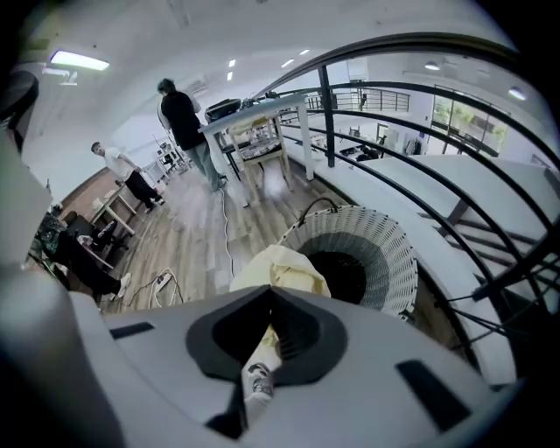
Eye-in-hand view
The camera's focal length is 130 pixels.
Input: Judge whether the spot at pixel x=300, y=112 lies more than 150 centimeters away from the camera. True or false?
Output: false
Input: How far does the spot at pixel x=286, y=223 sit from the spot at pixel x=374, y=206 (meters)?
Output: The distance is about 0.626 meters.
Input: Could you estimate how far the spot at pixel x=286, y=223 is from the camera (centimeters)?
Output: 97.9 centimeters or so.
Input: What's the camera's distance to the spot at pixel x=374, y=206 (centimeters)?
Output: Roughly 73.6 centimeters.
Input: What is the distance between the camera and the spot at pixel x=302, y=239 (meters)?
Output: The depth is 0.451 meters.
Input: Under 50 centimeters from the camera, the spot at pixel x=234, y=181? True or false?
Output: false
